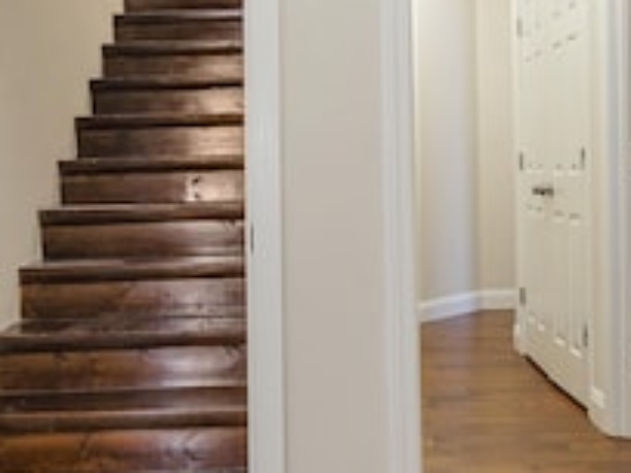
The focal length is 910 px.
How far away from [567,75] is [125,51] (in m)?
2.12

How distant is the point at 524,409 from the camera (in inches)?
157

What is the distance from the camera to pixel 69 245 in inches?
139

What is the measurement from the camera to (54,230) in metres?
3.53

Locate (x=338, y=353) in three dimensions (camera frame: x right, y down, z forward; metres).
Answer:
(0.05, 0.23, 1.80)

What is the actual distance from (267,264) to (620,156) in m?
2.11

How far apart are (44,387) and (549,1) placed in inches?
112

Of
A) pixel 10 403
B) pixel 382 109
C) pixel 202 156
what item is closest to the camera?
pixel 382 109

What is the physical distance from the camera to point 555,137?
429 cm

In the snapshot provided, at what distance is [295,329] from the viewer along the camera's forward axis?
1.80 meters

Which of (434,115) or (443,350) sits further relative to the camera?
(434,115)

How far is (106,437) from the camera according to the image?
9.09 feet

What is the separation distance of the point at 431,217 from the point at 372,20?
190 inches

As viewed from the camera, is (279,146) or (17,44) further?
(17,44)

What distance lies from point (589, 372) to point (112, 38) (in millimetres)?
2804

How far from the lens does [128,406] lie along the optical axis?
112 inches

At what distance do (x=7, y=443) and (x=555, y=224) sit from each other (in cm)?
262

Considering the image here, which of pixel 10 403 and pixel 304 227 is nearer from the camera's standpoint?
pixel 304 227

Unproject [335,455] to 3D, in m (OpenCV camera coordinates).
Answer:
(0.05, 0.42, 1.80)

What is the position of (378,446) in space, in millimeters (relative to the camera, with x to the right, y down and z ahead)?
(130, 403, 1793)

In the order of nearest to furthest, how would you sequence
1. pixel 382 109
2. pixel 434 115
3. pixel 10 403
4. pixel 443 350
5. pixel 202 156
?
1. pixel 382 109
2. pixel 10 403
3. pixel 202 156
4. pixel 443 350
5. pixel 434 115

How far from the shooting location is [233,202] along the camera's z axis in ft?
11.7

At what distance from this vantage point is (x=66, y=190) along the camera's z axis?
12.5ft
